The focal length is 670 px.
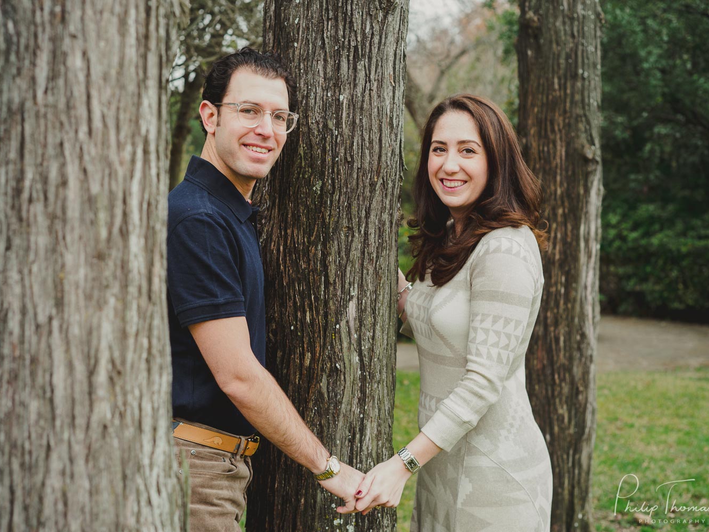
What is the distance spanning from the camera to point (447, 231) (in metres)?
2.96

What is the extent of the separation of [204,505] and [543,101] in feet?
11.5

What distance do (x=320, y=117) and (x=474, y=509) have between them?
158 centimetres

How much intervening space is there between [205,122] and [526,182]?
1292 millimetres

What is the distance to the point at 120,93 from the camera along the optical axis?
1.44 meters

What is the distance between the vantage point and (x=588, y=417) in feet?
14.9

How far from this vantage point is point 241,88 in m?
2.38

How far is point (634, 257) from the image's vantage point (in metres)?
15.9

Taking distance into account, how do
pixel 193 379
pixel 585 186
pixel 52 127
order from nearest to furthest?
1. pixel 52 127
2. pixel 193 379
3. pixel 585 186

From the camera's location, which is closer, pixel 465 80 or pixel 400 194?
pixel 400 194

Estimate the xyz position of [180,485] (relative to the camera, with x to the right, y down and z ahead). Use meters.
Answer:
(-0.44, 0.56, 1.69)

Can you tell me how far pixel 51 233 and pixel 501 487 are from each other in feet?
6.14

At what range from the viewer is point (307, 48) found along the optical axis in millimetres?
2489

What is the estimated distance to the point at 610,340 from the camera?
44.1ft

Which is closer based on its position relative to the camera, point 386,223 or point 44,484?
point 44,484

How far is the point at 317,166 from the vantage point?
97.9 inches

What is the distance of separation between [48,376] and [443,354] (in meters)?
1.57

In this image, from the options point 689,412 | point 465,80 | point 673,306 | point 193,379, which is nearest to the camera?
point 193,379

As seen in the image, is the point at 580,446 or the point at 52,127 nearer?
the point at 52,127

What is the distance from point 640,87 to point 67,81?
14265mm

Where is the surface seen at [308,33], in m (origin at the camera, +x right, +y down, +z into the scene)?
(-0.17, -0.86, 2.48)

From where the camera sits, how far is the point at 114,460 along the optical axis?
1479 millimetres

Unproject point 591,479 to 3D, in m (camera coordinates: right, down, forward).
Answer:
(1.71, 1.53, 4.85)
